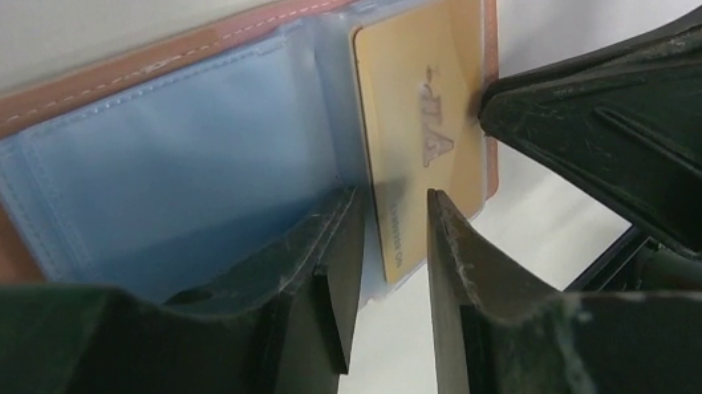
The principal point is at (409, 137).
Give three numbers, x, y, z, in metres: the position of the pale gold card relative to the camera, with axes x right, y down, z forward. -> (0.003, -0.023, 0.151)
